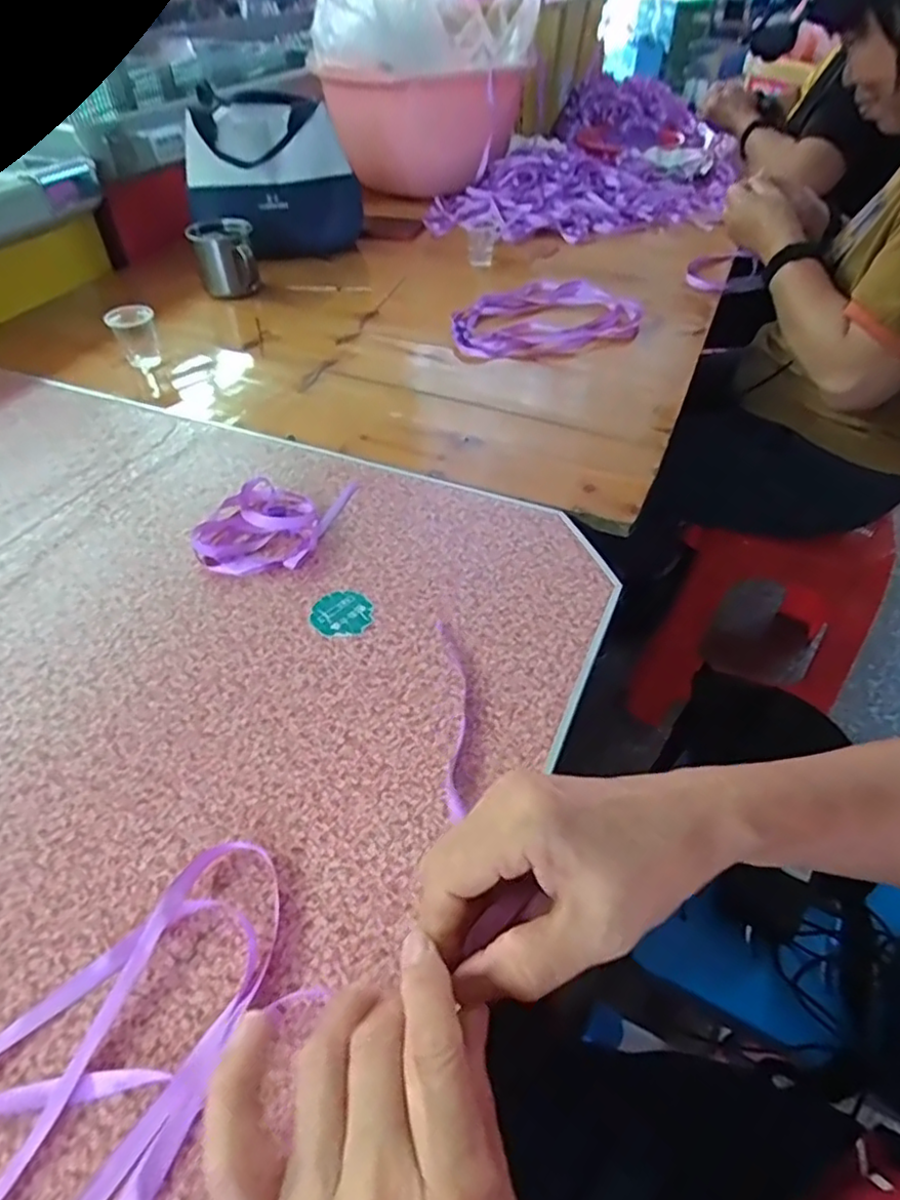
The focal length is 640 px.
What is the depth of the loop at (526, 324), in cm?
82.0
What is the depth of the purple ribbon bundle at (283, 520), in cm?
54.1
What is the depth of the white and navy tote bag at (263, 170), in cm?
96.6
